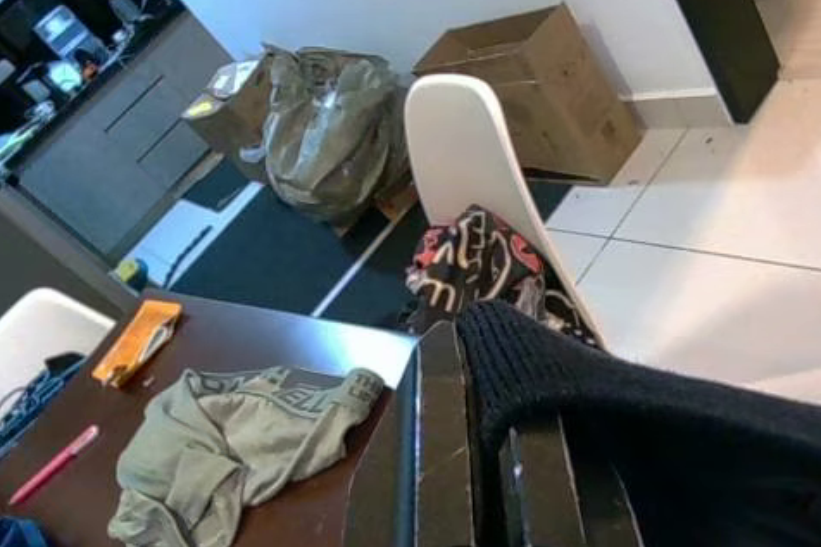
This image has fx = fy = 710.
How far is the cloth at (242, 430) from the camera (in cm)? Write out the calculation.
Physical span ~ 20.2 cm
Endpoints: (111, 536), (314, 373)
Span in the image = sqrt((314 - 111)**2 + (536 - 373)**2) = 260 px
Depth = focal length * physical span / span in the image = 710 * 20.2 / 260 = 55.2 cm
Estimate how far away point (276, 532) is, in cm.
48.4
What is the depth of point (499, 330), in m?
0.089
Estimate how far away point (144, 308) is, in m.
0.983
